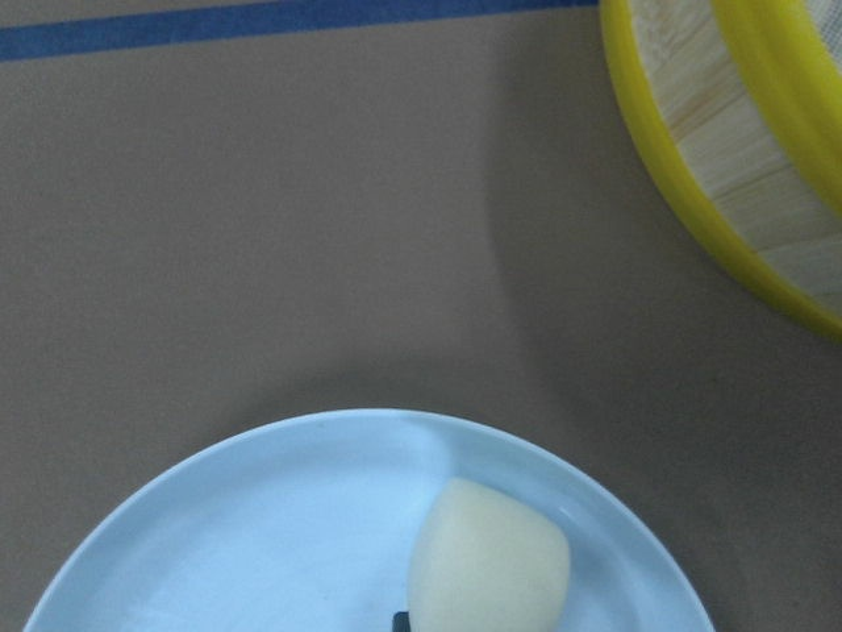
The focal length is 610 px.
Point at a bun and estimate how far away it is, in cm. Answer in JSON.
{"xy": [490, 558], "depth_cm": 13.3}
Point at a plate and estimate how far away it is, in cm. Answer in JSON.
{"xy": [265, 526], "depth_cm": 16.4}
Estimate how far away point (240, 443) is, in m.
0.149
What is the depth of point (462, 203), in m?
0.175
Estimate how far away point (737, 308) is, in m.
0.176
